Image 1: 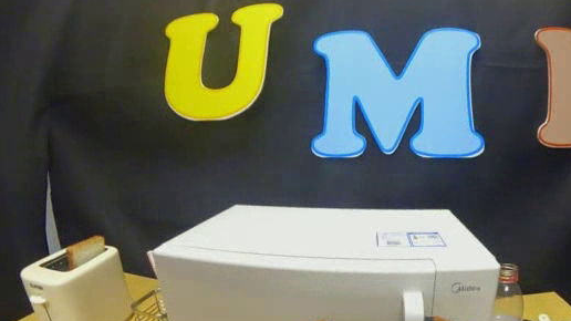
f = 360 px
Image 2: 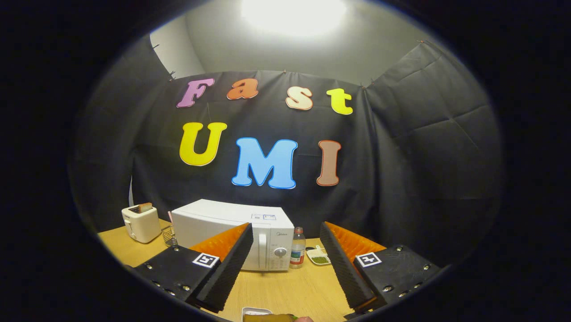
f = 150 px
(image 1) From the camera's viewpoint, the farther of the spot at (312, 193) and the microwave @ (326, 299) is the spot at (312, 193).
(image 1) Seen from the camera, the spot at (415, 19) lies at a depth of 67 centimeters.
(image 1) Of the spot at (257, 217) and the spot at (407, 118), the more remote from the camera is the spot at (407, 118).
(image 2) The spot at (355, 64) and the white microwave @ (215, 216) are 218 centimeters apart.
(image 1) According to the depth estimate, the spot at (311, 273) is 35 centimeters from the camera.
